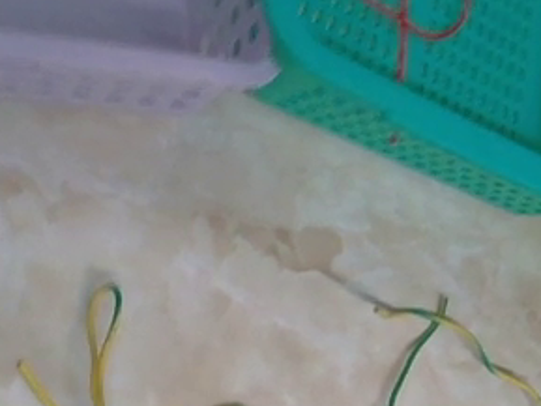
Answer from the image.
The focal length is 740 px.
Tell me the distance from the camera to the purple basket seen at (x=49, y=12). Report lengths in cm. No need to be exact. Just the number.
34
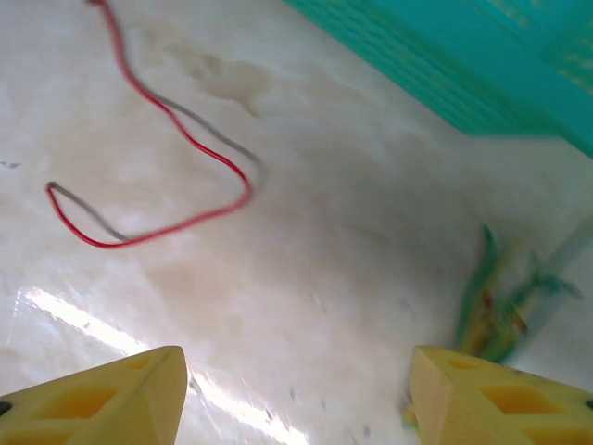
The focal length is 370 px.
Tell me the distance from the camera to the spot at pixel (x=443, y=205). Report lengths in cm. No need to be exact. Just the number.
21
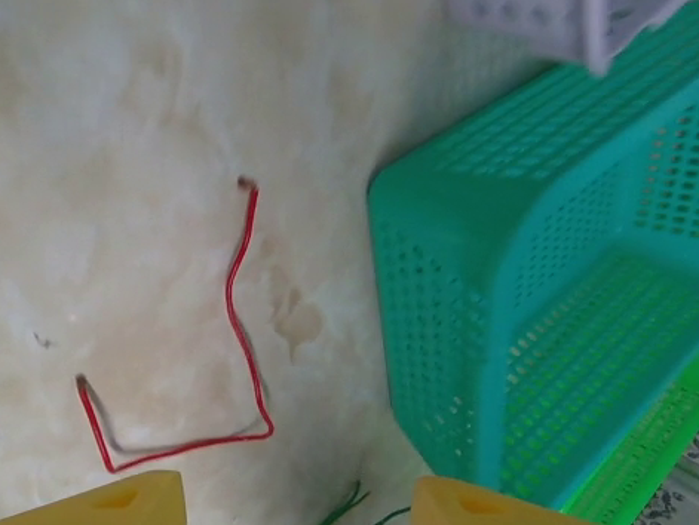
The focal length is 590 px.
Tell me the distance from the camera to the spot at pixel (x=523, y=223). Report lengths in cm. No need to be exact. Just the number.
19
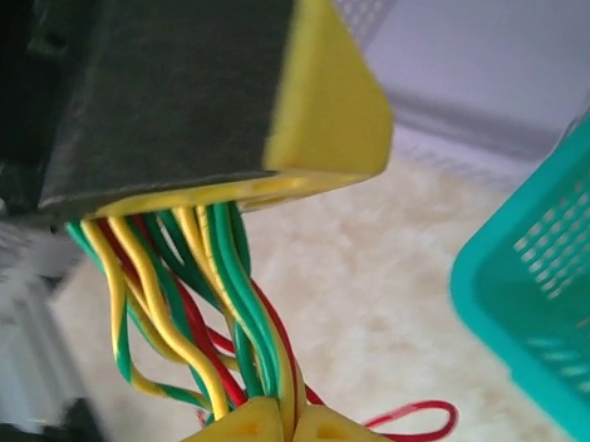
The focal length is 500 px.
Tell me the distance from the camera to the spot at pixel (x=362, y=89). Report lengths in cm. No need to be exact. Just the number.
10
